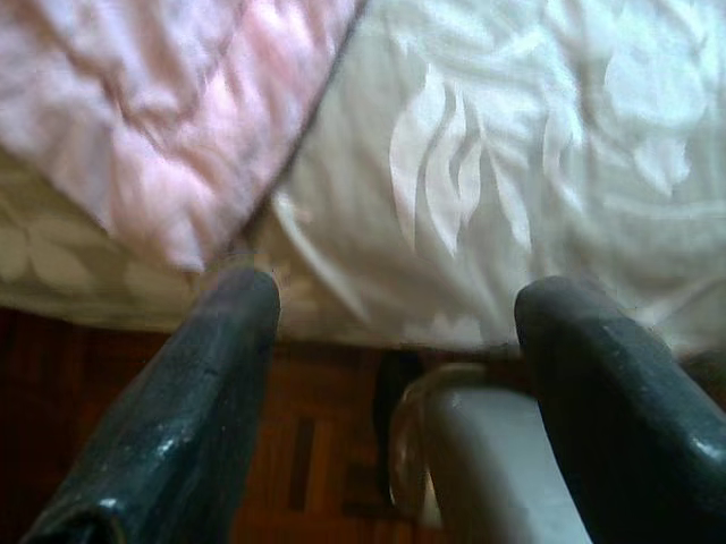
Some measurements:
How far away does the surface at x=146, y=234 sit from the point where this was shot, in inches? In this image, the depth of the surface at x=146, y=234 is roughly 8.3 in.
Determine the distance from the surface at x=177, y=193 to the surface at x=458, y=275. Measure in inches. Measured in 3D, the distance from the surface at x=177, y=193 to the surface at x=458, y=275 is 5.6 in.
Could you check if the surface at x=314, y=266 is closer to the camera than 20 in? Yep.
Which has the larger distance to the camera, the surface at x=259, y=349 or the surface at x=458, y=275? Of the surface at x=259, y=349 and the surface at x=458, y=275, the more distant from the viewpoint is the surface at x=458, y=275.
Checking: how far is the surface at x=177, y=193 from my camera right now, in inches? The distance from the camera to the surface at x=177, y=193 is 8.1 in.
What distance is the surface at x=483, y=186 from the camera at, in inches? The range from the camera to the surface at x=483, y=186 is 9.0 in.
So how far away from us is the surface at x=436, y=61 in this picture, in inches? The depth of the surface at x=436, y=61 is 9.0 in.
From the surface at x=483, y=186, how far is the surface at x=146, y=234, in inches? A straight line from the surface at x=483, y=186 to the surface at x=146, y=234 would be 6.4 in long.
